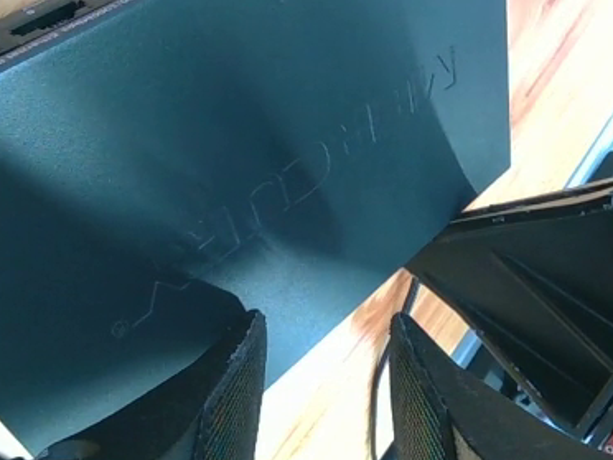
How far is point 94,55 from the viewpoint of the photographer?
0.338ft

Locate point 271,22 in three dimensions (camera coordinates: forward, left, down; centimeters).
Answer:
(12.4, 0.7, -4.0)

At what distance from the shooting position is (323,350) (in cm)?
21.8

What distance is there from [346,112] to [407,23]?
26 mm

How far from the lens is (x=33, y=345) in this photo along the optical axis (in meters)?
0.113

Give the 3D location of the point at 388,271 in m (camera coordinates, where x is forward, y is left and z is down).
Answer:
(0.182, -0.023, 0.012)

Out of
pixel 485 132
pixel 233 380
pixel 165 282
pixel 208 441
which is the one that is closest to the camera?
pixel 208 441

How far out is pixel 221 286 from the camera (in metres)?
0.139

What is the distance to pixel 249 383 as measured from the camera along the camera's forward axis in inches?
4.71

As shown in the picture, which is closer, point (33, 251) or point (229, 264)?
point (33, 251)

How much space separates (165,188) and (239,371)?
0.037 m

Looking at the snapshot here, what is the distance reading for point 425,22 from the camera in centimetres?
15.5

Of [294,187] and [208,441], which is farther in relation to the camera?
[294,187]

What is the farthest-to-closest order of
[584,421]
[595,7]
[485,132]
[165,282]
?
[595,7] → [485,132] → [584,421] → [165,282]

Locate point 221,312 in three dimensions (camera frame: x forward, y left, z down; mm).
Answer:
(142, 19, 18)

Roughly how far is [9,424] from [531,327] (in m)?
0.135

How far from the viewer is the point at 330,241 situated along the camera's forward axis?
160 mm

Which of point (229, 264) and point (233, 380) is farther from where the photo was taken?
point (229, 264)

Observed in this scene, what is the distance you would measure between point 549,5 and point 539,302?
125mm

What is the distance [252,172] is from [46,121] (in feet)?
0.145

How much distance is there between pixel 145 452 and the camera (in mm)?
70

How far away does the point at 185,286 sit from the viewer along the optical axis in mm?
133

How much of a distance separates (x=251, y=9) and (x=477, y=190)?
0.106 meters
